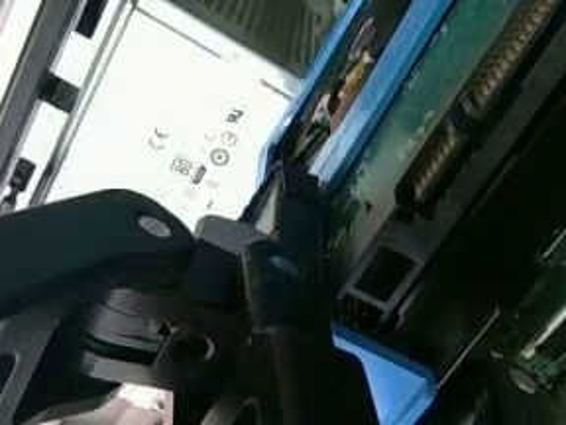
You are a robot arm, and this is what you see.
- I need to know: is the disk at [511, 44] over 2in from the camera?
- Yep.
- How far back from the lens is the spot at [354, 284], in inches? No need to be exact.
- It's roughly 5in from the lens.
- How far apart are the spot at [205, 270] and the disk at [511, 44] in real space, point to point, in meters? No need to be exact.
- About 0.05m, straight-line.
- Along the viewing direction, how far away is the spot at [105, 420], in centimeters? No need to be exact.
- I'd say 55cm.
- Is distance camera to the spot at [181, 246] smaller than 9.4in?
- Yep.
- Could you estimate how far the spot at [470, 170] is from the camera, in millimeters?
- Estimated at 117mm.
